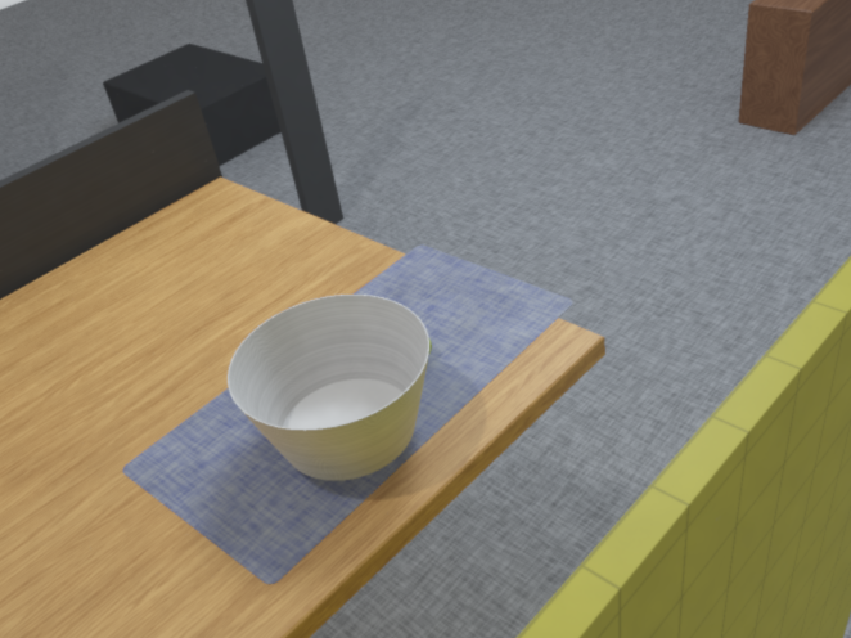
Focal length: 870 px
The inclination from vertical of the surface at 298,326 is 16°.
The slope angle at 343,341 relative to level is 74°.
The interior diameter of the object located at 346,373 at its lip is 19.4 cm.
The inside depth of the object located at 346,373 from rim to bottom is 9.4 cm.
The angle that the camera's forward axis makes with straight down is 52°.
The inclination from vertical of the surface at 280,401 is 17°.
